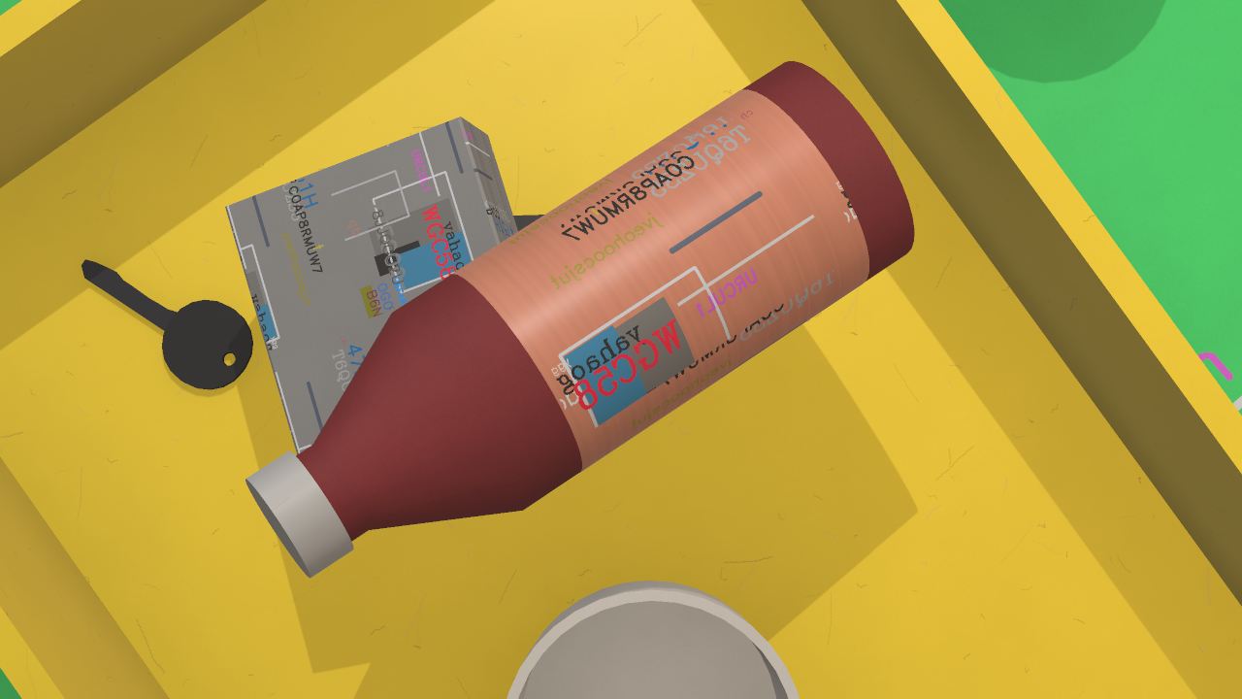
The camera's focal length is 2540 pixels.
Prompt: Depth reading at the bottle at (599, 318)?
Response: about 63.2 cm

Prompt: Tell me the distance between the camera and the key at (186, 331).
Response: about 77.6 cm

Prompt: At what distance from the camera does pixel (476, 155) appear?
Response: about 70.6 cm

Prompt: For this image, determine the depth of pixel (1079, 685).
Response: about 77.3 cm

